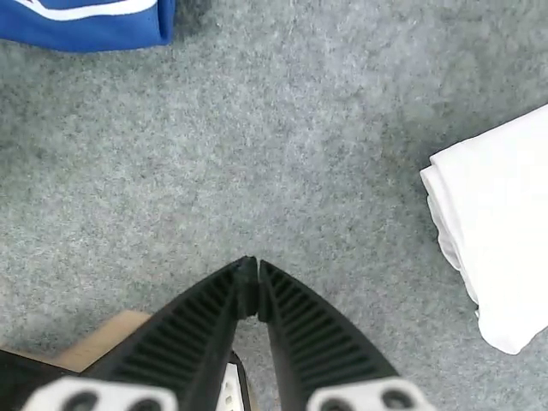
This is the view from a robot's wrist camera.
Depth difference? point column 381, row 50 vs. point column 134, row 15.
5.2 cm

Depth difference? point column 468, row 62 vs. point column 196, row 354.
13.9 cm

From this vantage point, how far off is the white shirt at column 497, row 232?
22.8 cm

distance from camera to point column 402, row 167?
24.0 cm

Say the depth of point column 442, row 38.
22.3 cm

